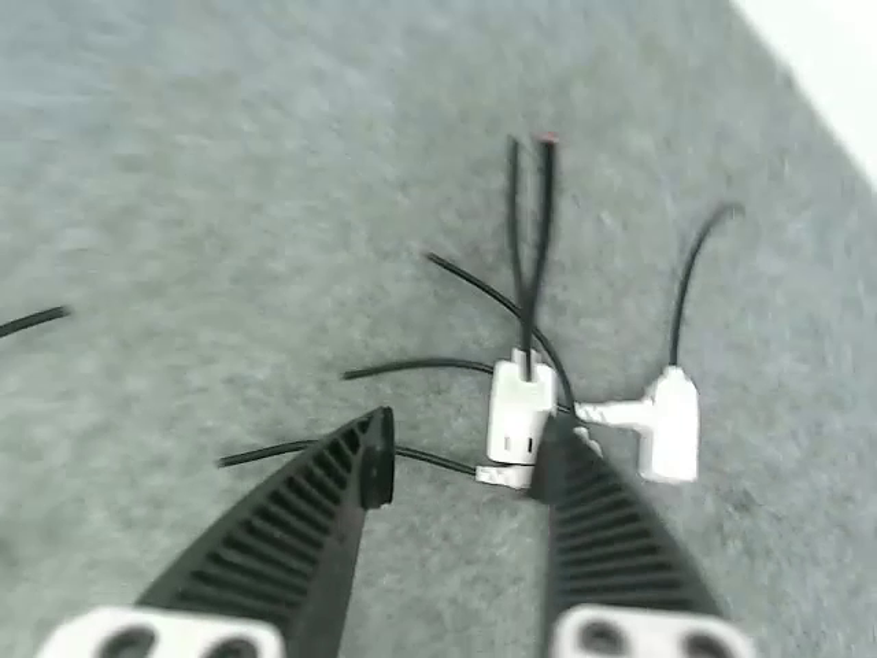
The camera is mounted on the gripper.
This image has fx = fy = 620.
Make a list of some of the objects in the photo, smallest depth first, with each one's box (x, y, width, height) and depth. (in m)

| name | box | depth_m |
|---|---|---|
| black wire | [217, 440, 258, 37] | 0.300 |
| black wire | [0, 306, 71, 31] | 0.307 |
| black wire | [519, 136, 37, 237] | 0.346 |
| black wire | [506, 137, 26, 244] | 0.350 |
| black wire | [669, 203, 76, 163] | 0.367 |

